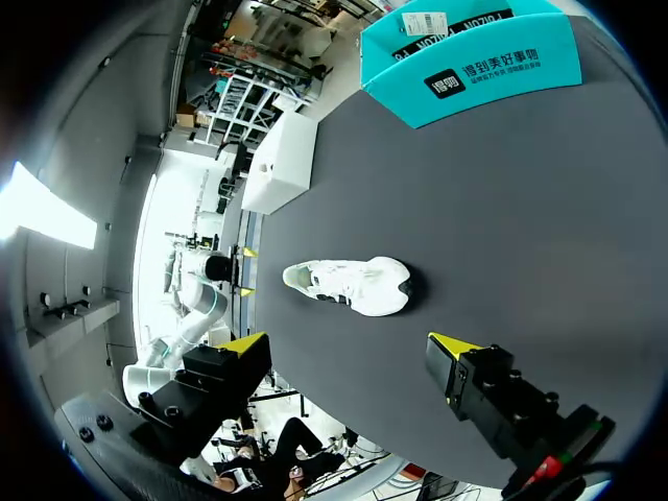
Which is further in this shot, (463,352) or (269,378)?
(269,378)

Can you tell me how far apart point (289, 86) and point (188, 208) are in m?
3.259

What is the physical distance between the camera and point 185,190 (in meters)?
3.692

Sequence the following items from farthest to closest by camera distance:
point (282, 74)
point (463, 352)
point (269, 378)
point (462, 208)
point (282, 74) → point (269, 378) → point (462, 208) → point (463, 352)

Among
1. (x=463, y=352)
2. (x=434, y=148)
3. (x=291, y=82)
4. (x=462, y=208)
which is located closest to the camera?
(x=463, y=352)

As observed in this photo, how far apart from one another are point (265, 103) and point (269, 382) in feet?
15.227

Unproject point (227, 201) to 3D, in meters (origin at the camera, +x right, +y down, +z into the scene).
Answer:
(-2.268, -1.024, 3.545)

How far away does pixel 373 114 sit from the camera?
50.3 centimetres

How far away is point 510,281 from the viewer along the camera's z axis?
241 millimetres

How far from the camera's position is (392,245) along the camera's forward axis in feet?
1.358

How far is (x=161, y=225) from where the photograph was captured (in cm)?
337.7

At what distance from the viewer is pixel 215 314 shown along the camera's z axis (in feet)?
2.136

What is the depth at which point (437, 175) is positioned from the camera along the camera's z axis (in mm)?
349

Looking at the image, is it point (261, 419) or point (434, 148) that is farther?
point (261, 419)

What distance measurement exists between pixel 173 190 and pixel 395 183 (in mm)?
5178

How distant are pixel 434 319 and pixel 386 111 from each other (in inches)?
19.50

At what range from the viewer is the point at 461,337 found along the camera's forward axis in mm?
285

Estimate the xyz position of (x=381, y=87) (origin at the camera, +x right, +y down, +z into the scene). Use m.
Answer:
(0.055, -0.287, 0.286)

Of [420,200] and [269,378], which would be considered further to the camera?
[269,378]

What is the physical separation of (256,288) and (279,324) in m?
0.340

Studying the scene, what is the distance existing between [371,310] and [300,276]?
0.206 metres

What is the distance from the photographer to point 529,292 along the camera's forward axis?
0.710 ft

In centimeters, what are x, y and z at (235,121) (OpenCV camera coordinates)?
(-215.8, -257.7, 317.8)
